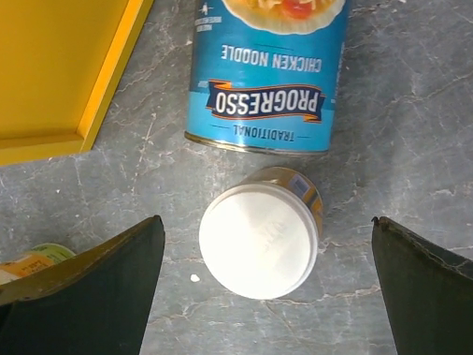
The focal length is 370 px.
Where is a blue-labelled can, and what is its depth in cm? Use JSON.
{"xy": [269, 23], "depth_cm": 16.5}
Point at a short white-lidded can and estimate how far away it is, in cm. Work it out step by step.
Pixel: (259, 234)
Opposite edges: (236, 186), (298, 286)
Apparent span = √((298 − 236)² + (286 − 186)²) = 118 px
True span ≈ 6.3 cm
Depth = focal length × true span ÷ apparent span = 370 × 6.3 ÷ 118 = 19.8 cm
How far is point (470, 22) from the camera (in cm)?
22.0
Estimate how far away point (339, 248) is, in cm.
26.5
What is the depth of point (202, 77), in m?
0.18
